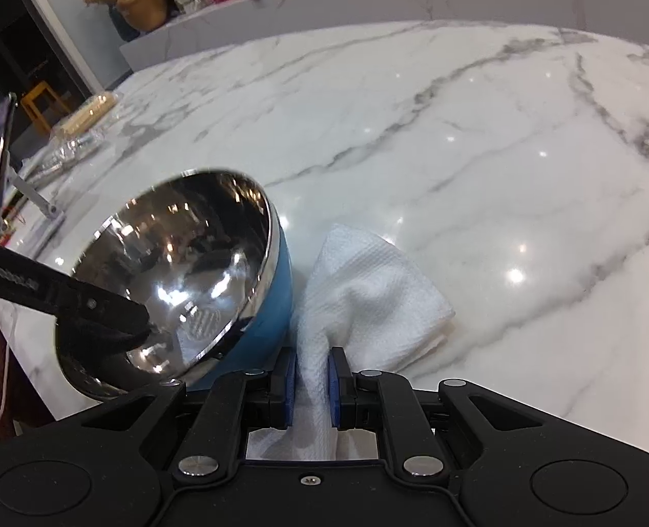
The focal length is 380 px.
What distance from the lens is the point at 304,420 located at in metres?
0.12

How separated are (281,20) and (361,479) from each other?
1836 millimetres

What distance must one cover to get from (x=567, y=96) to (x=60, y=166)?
701 millimetres

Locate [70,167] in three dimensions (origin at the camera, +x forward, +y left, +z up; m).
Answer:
(0.524, 0.421, 0.162)

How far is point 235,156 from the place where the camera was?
34.5 cm

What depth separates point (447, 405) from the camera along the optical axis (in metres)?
0.08

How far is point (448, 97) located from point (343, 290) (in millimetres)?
242

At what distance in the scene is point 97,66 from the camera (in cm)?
211.1

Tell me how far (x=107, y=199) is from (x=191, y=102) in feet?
0.62

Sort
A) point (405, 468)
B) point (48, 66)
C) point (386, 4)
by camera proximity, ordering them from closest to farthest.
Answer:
1. point (405, 468)
2. point (386, 4)
3. point (48, 66)

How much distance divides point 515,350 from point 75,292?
0.688 feet

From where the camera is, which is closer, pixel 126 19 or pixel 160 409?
pixel 160 409

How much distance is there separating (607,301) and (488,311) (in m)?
0.07

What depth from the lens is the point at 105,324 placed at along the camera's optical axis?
0.17 meters

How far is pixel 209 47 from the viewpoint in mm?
1796

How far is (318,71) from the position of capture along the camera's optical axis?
1.353ft

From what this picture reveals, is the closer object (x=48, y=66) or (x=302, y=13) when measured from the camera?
(x=302, y=13)

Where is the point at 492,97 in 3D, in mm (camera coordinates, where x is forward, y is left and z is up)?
(288, -146, 144)

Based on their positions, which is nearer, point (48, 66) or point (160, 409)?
point (160, 409)

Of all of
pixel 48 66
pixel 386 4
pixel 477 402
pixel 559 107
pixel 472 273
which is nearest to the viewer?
pixel 477 402

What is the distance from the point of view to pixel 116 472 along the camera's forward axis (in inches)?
1.91

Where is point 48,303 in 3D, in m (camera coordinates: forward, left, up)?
(0.136, 0.120, -0.017)

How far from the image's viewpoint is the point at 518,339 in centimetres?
16.8
